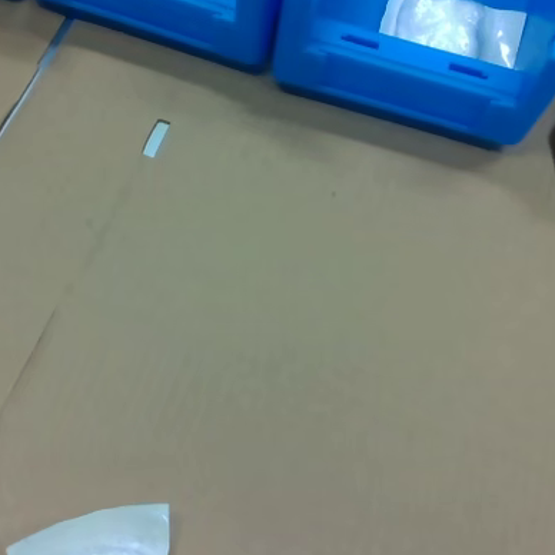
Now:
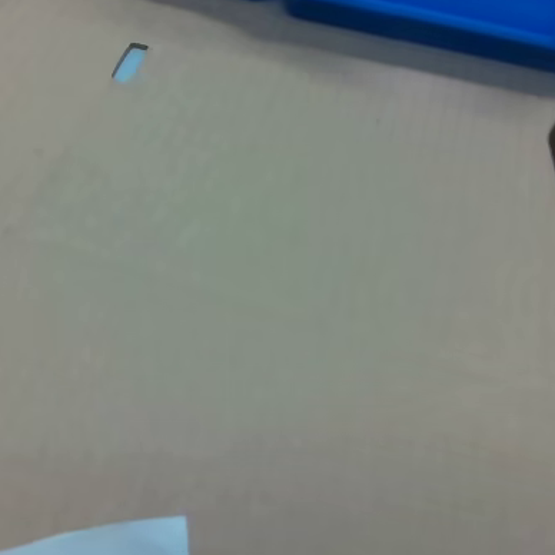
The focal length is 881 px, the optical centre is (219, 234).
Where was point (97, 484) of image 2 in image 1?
[123, 471]
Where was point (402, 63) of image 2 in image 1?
[361, 137]
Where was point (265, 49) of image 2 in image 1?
[258, 124]
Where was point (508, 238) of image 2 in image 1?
[412, 296]
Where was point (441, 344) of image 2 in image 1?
[350, 380]
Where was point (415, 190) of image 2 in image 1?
[352, 256]
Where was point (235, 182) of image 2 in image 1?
[224, 248]
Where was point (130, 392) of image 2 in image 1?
[145, 410]
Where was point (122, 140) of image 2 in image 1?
[147, 211]
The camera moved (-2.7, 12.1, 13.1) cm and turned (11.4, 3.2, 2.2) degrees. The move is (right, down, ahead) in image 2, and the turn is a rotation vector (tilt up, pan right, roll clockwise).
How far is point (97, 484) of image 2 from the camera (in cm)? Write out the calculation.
Same point in image 1: (123, 471)
Lens distortion: small
Without the rotation = (123, 471) rotated by (-11.4, -3.2, -2.2) degrees = (77, 680)
Shift in y = 680 - 484 = 196 px
Pixels from centre = 680 - 234 = 446 px
Depth = (focal length * move down - pixels from centre * move ahead) / shift = (881 * 12.1 - 446 * 13.1) / 196 = (10660.1 - 5842.6) / 196 = 4817.5 / 196 = 24.6 cm
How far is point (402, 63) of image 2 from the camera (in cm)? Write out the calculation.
Same point in image 1: (361, 137)
Lens distortion: small
Without the rotation = (361, 137) rotated by (-11.4, -3.2, -2.2) degrees = (310, 309)
Shift in y = 309 - 63 = 246 px
Pixels from centre = 309 - 234 = 75 px
Depth = (focal length * move down - pixels from centre * move ahead) / shift = (881 * 12.1 - 75 * 13.1) / 246 = (10660.1 - 982.5) / 246 = 9677.6 / 246 = 39.3 cm
